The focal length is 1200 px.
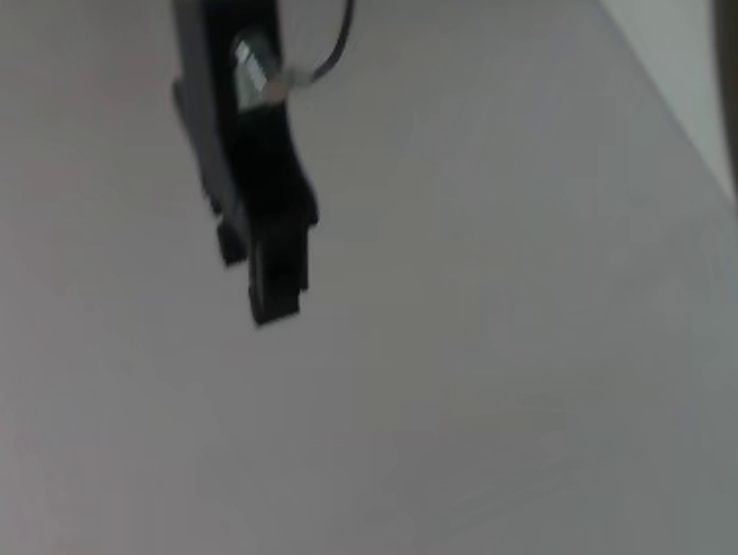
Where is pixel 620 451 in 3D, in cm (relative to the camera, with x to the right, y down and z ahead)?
(12.1, 8.4, 59.3)

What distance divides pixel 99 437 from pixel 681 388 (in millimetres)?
294

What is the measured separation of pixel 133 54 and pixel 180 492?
0.297 meters

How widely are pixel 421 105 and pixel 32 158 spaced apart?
9.24 inches

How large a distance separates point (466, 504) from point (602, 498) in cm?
6.4

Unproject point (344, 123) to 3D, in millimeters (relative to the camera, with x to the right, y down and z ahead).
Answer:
(-15, -91, 712)

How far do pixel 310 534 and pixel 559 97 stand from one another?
30.0 cm

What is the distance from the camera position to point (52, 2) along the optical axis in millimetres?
774

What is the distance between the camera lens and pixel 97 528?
0.588 metres

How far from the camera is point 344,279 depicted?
65.5cm

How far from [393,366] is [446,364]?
27mm

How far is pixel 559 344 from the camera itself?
62.8cm

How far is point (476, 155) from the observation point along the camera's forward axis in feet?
2.282

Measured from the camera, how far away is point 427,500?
585 mm

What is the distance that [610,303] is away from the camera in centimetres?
64.0

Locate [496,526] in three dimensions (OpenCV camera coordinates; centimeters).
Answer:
(6.0, 11.8, 57.6)

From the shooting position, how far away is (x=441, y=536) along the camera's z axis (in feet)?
1.887

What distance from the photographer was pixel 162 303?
0.653 m
